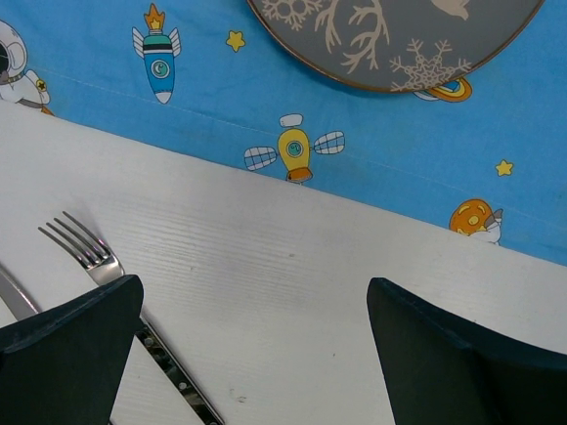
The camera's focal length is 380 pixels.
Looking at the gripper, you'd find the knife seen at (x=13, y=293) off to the left in this shot.
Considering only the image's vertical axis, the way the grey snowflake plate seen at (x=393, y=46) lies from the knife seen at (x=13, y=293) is up.
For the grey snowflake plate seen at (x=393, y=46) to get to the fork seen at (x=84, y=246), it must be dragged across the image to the left.
